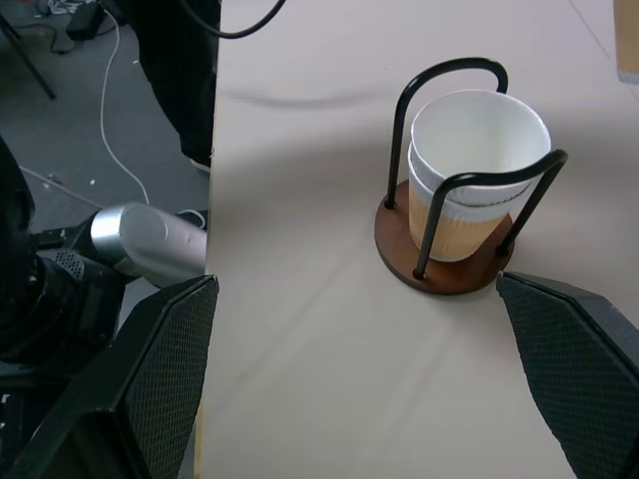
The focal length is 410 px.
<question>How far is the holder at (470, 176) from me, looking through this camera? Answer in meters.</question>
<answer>0.204 meters</answer>
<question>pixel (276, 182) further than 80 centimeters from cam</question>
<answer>Nope</answer>
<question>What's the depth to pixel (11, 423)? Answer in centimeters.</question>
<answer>33.7 centimeters</answer>
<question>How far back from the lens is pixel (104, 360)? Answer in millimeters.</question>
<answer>64 millimeters</answer>
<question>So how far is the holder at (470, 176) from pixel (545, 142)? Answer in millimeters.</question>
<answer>52 millimeters</answer>
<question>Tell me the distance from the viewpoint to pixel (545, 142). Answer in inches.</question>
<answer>8.5 inches</answer>
